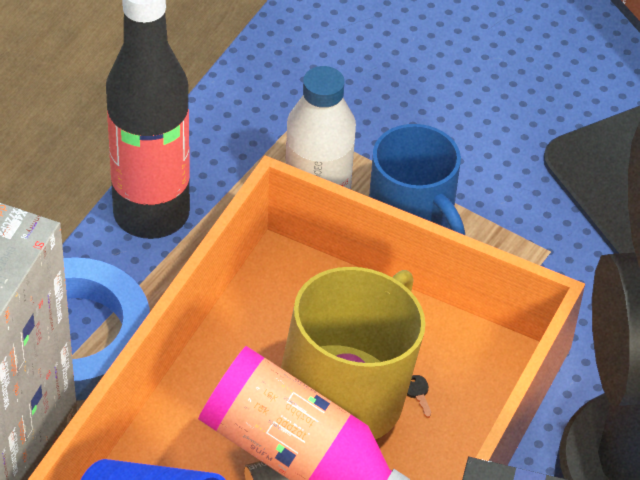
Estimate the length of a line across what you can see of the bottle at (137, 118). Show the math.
Real size ≈ 5.8 cm
Endpoints: (108, 119), (188, 118)
Size in pixels = sqrt((188 - 108)^2 + (119 - 118)^2) = 80 px
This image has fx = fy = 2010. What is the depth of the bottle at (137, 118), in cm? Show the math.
Depth = focal length * real size / size in pixels = 2010 * 5.8 / 80 = 145.7 cm
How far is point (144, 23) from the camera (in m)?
1.397
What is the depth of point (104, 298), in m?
1.496
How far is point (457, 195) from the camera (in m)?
1.590
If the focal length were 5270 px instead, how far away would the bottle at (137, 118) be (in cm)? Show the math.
Depth = focal length * real size / size in pixels = 5270 * 5.8 / 80 = 382.1 cm
